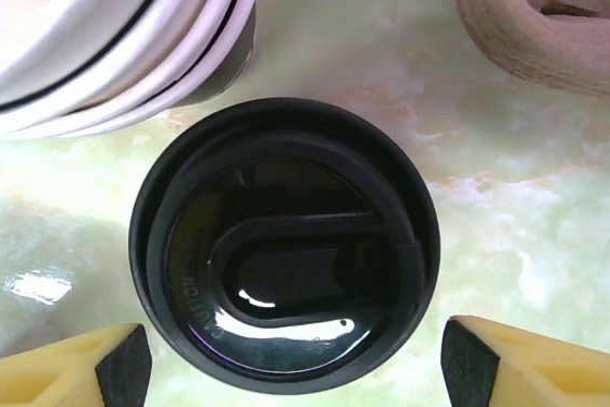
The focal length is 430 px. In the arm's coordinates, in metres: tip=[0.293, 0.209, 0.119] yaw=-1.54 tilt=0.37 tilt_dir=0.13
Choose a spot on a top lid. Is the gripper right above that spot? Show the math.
Top lid: at (285, 245)
Going straight down, the gripper lands at: (299, 293)
Error right in the image ~ -0.004 m
Error up in the image ~ 0.014 m
Image right, in the arm's axes = (cos(yaw), sin(yaw)) = (cos(-1.54), sin(-1.54)) = (0.031, -1.000)
Image up, in the arm's axes = (-sin(yaw), cos(yaw)) = (1.000, 0.031)
Move = error right * image right + error up * image up = -0.004 * (0.031, -1.000) + 0.014 * (1.000, 0.031) = (0.014, 0.004) m
Target = tip + move = (0.293, 0.209) + (0.014, 0.004) = (0.307, 0.213) m
Distance to move = sqrt(0.014**2 + 0.004**2) = 0.015 m
Lined up (within 0.02 m)? 0.015 < 0.02, so yes
